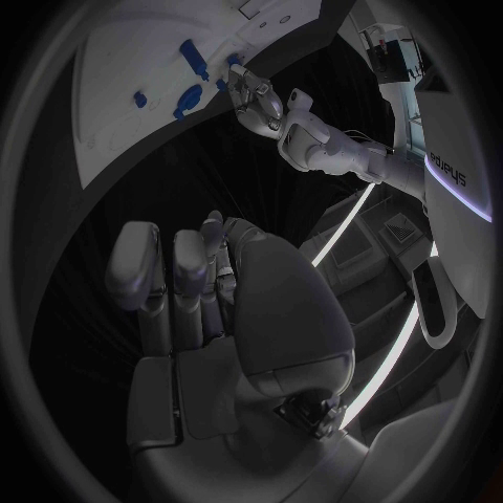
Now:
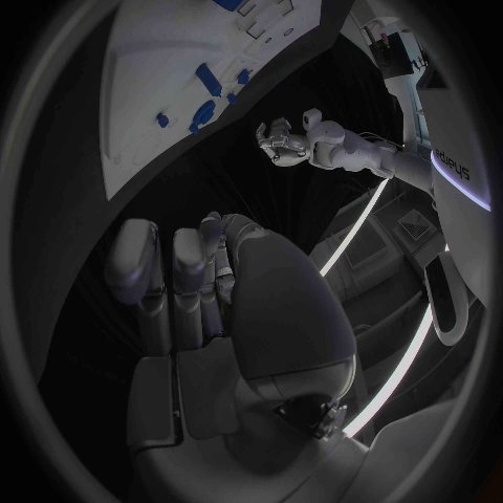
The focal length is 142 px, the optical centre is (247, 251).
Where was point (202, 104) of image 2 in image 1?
[188, 87]
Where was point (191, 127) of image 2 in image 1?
[175, 112]
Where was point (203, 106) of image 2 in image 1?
[189, 90]
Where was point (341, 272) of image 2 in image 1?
[326, 271]
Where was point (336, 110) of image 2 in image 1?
[329, 110]
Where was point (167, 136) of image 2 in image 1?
[148, 120]
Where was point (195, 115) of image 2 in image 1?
[180, 99]
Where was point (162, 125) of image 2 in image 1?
[140, 105]
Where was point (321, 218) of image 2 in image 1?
[308, 216]
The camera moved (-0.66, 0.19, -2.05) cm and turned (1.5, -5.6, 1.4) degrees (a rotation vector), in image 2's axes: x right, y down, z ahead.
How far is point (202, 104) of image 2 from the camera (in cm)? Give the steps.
Match in image 1: (188, 87)
Lens distortion: too large to triangulate
Depth: about 22.5 cm
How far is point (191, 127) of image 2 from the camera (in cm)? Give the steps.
Match in image 1: (175, 112)
Lens distortion: too large to triangulate
Depth: about 26.2 cm
